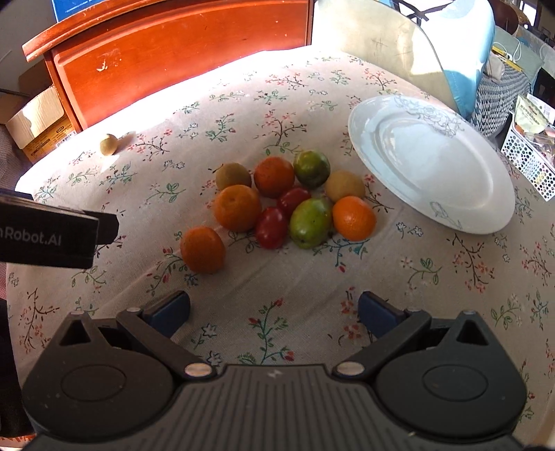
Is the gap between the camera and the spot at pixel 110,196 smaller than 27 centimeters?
yep
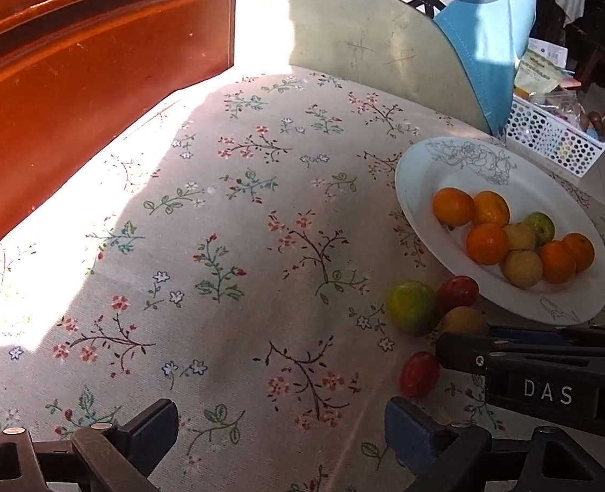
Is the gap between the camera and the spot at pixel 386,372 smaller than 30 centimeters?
yep
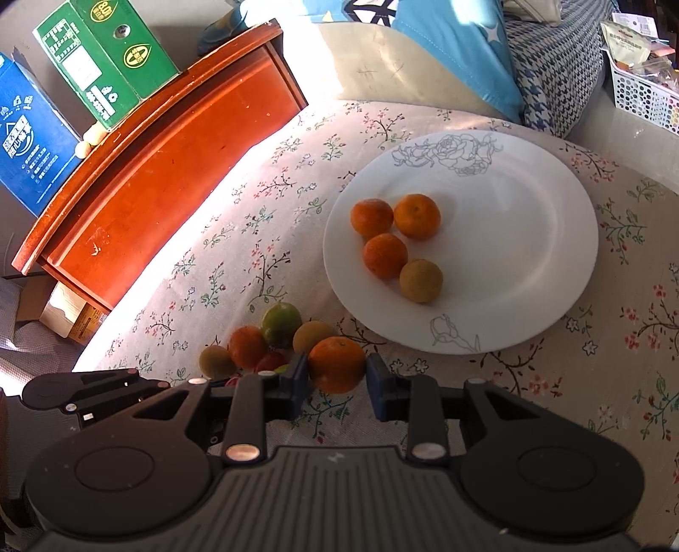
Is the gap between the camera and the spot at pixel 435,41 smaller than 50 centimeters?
yep
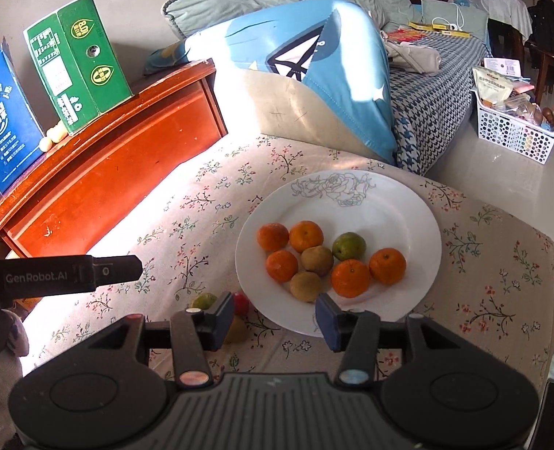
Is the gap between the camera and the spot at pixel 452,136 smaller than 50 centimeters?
nope
